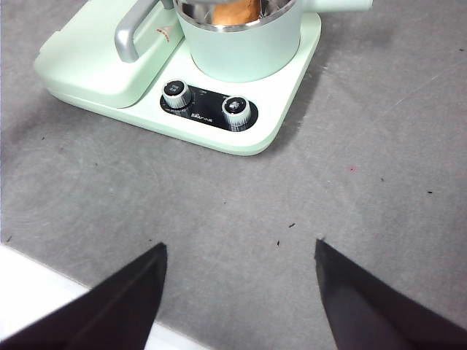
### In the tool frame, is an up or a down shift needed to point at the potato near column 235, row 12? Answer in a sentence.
To aim directly at the potato near column 235, row 12, the end effector must shift, in its own frame, up.

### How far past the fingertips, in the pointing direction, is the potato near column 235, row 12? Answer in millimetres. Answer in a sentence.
The axial distance from the jaws to the potato near column 235, row 12 is 319mm.

